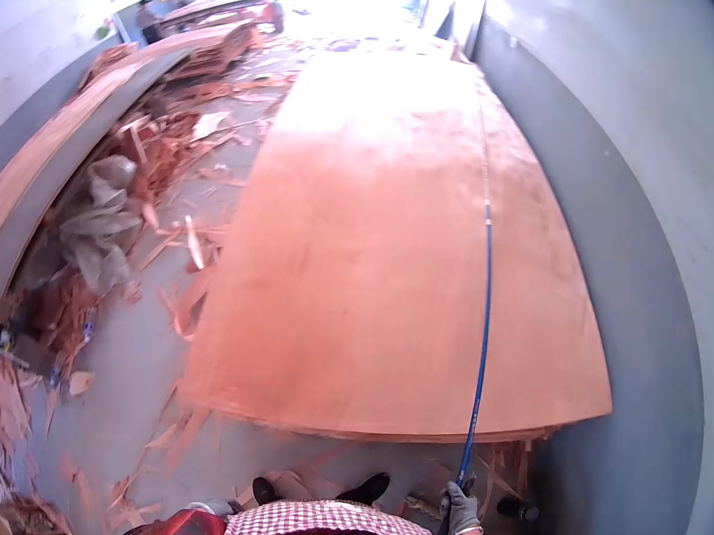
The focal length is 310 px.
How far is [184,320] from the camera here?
1.405 m

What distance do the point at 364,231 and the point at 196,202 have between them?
1475mm

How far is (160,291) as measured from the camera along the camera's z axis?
5.088ft

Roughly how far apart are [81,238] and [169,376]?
3.876 feet

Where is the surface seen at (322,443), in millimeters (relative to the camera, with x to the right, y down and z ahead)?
(-129, 728, 1118)

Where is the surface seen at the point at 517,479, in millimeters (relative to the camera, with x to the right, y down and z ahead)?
(787, 976, 1041)

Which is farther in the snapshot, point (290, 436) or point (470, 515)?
point (290, 436)

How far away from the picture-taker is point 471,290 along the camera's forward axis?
3.000ft

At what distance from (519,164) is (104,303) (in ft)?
8.128

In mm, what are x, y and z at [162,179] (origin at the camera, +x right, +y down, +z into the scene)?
(-1383, -650, 1819)

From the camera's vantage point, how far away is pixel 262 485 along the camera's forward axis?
1.039 m

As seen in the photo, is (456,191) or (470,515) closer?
(470,515)

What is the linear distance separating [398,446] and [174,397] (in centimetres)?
105.2

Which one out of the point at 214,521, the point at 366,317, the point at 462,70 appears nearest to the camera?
the point at 214,521

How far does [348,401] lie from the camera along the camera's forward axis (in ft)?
2.434

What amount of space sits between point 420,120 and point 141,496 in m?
2.390

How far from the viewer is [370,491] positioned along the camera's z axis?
0.979 metres

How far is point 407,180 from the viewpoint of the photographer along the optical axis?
114.5 cm

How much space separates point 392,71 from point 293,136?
1.120m

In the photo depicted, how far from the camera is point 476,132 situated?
135.7 centimetres

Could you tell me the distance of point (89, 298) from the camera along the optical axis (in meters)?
1.430

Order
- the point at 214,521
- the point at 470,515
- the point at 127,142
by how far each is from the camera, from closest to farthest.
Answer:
1. the point at 214,521
2. the point at 470,515
3. the point at 127,142
